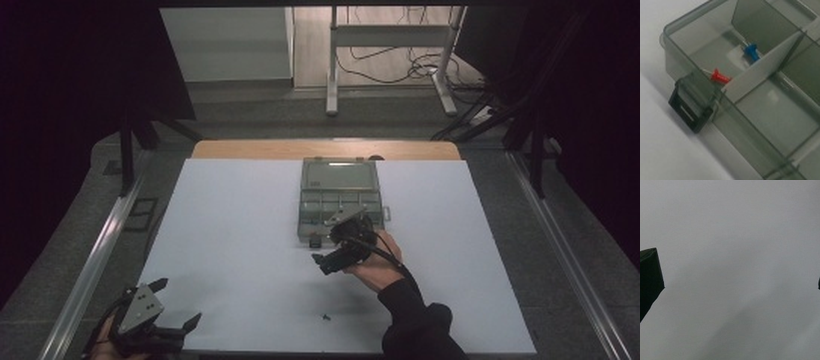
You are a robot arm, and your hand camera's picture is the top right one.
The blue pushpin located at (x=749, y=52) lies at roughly 20.3 centimetres from the camera.
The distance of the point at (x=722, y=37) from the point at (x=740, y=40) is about 1.3 centimetres.
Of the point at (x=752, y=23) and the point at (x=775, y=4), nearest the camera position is the point at (x=752, y=23).
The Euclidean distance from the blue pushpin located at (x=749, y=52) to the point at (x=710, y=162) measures 8.2 centimetres.
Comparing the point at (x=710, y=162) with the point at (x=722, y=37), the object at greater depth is the point at (x=722, y=37).
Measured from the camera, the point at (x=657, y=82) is 18.4 centimetres away.
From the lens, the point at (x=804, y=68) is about 19.0 centimetres away.
